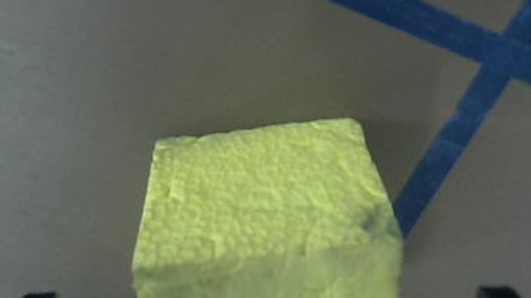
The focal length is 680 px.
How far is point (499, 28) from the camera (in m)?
0.187
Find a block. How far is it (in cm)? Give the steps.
Pixel: (264, 273)
Opposite edges: (134, 265), (401, 265)
Span in pixels = 401 - 134 = 267 px
Physical span ≈ 5.8 cm
Depth = focal length * physical span / span in pixels = 680 * 5.8 / 267 = 14.8 cm
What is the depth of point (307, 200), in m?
0.161
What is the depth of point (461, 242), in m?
0.215
